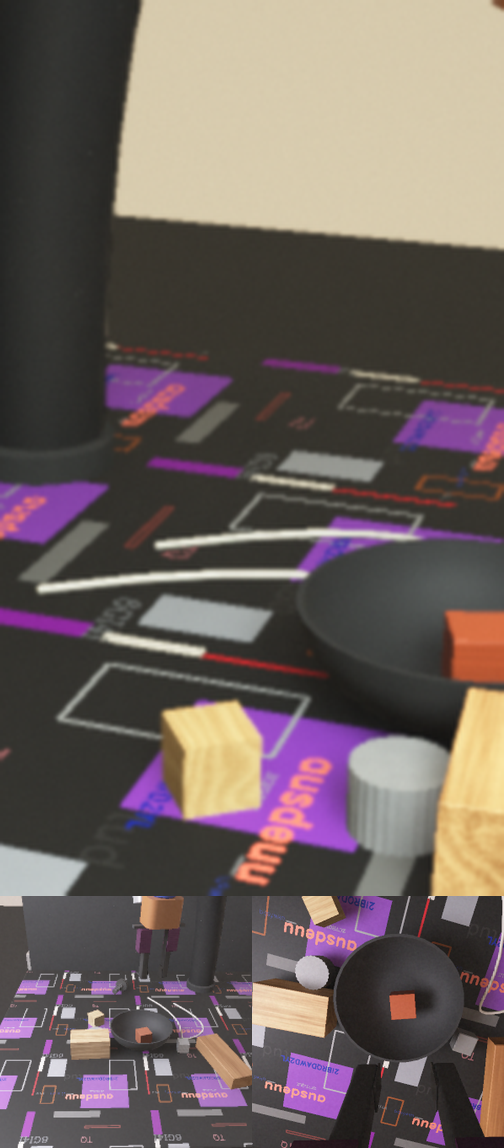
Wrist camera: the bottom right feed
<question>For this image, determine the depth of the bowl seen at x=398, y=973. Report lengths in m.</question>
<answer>The camera sees the bowl seen at x=398, y=973 at a depth of 0.30m.</answer>
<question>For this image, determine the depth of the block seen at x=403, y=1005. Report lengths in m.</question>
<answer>The camera sees the block seen at x=403, y=1005 at a depth of 0.28m.</answer>
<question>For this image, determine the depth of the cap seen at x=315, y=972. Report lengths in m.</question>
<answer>The camera sees the cap seen at x=315, y=972 at a depth of 0.29m.</answer>
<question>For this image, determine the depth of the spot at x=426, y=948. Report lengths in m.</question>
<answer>The camera sees the spot at x=426, y=948 at a depth of 0.26m.</answer>
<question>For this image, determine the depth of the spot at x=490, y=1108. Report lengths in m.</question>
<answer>The camera sees the spot at x=490, y=1108 at a depth of 0.31m.</answer>
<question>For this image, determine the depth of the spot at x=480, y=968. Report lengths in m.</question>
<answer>The camera sees the spot at x=480, y=968 at a depth of 0.29m.</answer>
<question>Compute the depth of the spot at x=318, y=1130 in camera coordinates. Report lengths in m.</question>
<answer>From where the picture was taken, the spot at x=318, y=1130 is about 0.39m away.</answer>
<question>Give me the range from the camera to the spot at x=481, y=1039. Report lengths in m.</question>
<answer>The z-distance from the camera to the spot at x=481, y=1039 is 0.31m.</answer>
